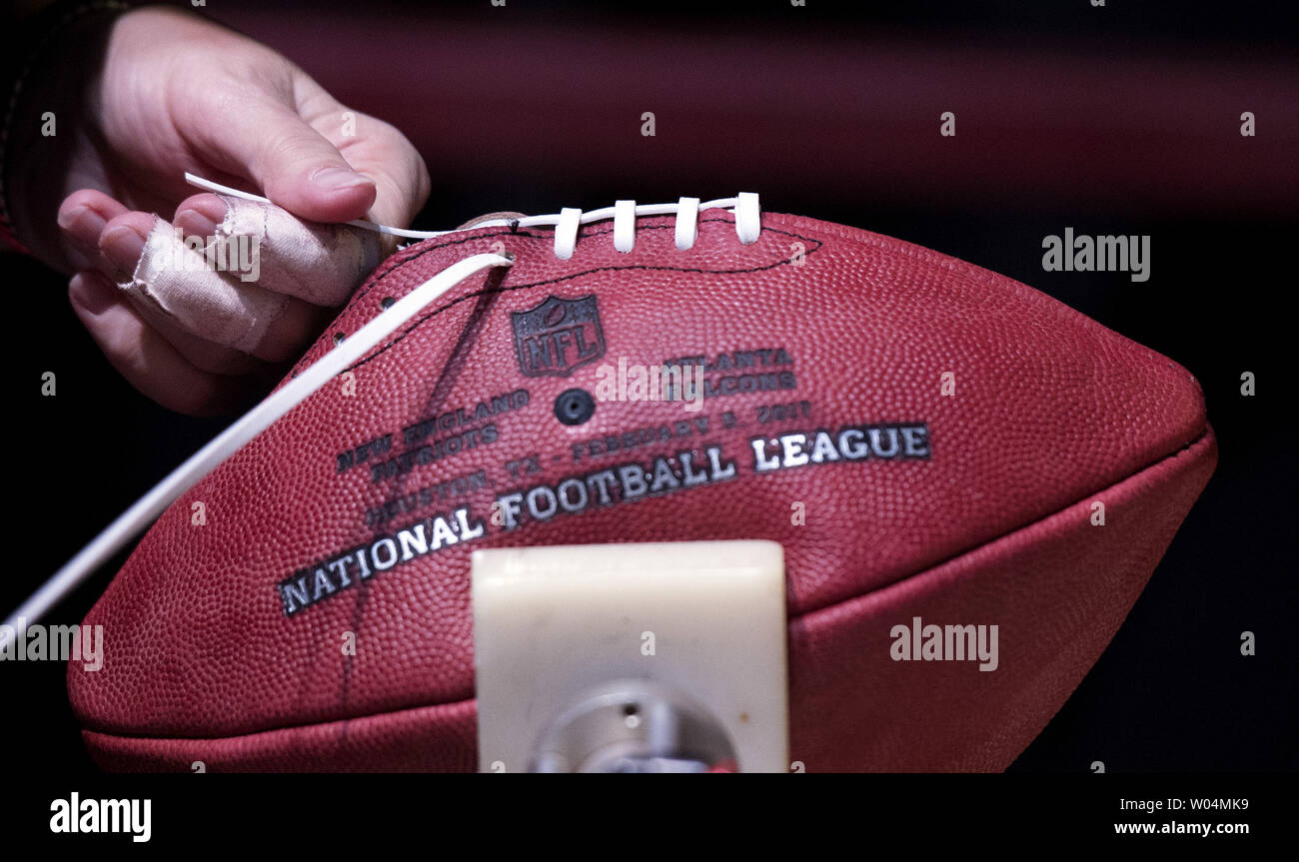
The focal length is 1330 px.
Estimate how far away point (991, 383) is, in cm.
32.4
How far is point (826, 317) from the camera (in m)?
0.328
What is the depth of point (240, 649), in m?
0.322
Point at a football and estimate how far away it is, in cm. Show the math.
Location: (667, 432)
Opposite edges: (115, 580), (1206, 425)
Size in the image = sqrt((1206 - 115)**2 + (580 - 425)**2) = 1102 px
Real size ~ 26.5 cm
Depth = focal length * real size / size in the image = 1330 * 26.5 / 1102 = 32.0 cm
